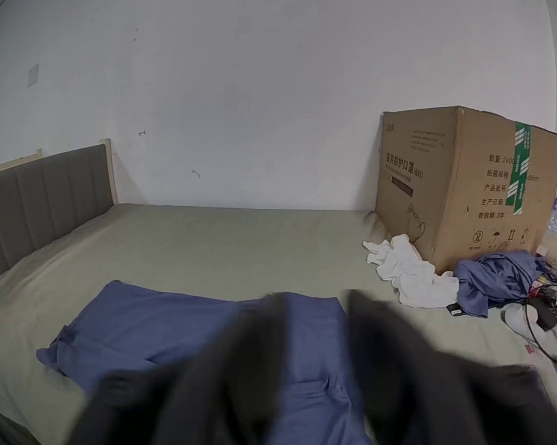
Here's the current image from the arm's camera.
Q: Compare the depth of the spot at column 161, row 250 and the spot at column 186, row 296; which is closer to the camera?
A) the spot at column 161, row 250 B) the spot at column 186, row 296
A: B) the spot at column 186, row 296
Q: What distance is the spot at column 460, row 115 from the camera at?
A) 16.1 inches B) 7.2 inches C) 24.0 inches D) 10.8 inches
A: A) 16.1 inches
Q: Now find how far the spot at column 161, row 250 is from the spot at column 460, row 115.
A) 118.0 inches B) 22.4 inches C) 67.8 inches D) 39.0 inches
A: D) 39.0 inches
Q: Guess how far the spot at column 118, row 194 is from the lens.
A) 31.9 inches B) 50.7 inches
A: B) 50.7 inches
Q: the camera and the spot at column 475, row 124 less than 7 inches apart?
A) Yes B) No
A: B) No
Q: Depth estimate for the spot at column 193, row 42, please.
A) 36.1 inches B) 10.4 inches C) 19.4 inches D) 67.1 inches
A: A) 36.1 inches
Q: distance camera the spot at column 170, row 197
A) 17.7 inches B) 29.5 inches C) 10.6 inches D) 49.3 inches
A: D) 49.3 inches
